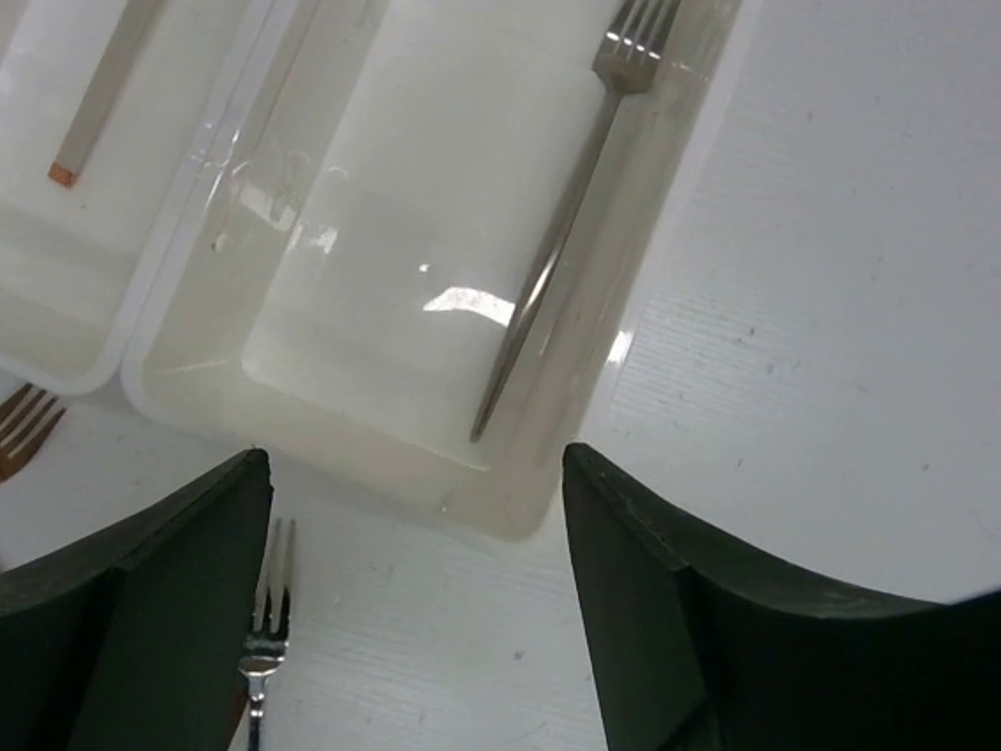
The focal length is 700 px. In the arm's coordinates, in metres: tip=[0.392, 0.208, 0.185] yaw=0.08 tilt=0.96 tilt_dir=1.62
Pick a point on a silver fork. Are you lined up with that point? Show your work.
Silver fork: pixel (631, 50)
Going straight down, the gripper lands at: (414, 446)
Gap right in the picture ~ 0.096 m
Gap up in the picture ~ 0.172 m
Picture right, in the arm's axes = (cos(yaw), sin(yaw)) = (cos(0.08), sin(0.08)) = (0.997, 0.080)
Picture up, in the arm's axes = (-sin(yaw), cos(yaw)) = (-0.080, 0.997)
Move = gap right * picture right + gap up * picture up = 0.096 * (0.997, 0.080) + 0.172 * (-0.080, 0.997) = (0.082, 0.179) m
Target = tip + move = (0.392, 0.208) + (0.082, 0.179) = (0.474, 0.387) m
Length of the move = sqrt(0.082**2 + 0.179**2) = 0.197 m
Lined up (within 0.02 m)? 0.197 >= 0.02, so no
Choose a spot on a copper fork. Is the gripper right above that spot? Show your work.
Copper fork: pixel (11, 432)
Going straight down, the gripper lands at: (414, 446)
Gap right in the picture ~ -0.171 m
Gap up in the picture ~ 0.008 m
Picture right, in the arm's axes = (cos(yaw), sin(yaw)) = (cos(0.08), sin(0.08)) = (0.997, 0.080)
Picture up, in the arm's axes = (-sin(yaw), cos(yaw)) = (-0.080, 0.997)
Move = gap right * picture right + gap up * picture up = -0.171 * (0.997, 0.080) + 0.008 * (-0.080, 0.997) = (-0.171, -0.006) m
Target = tip + move = (0.392, 0.208) + (-0.171, -0.006) = (0.221, 0.202) m
Length of the move = sqrt((-0.171)**2 + (-0.006)**2) = 0.171 m
Lined up (within 0.02 m)? 0.171 >= 0.02, so no
